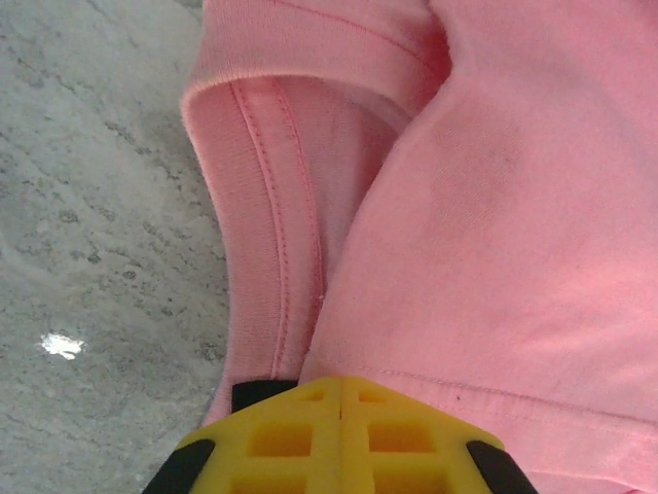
What offset, measured in the gripper's frame, separates the fingertips from the pink cloth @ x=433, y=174? Right 2.2 cm, up 4.7 cm and forward 2.4 cm
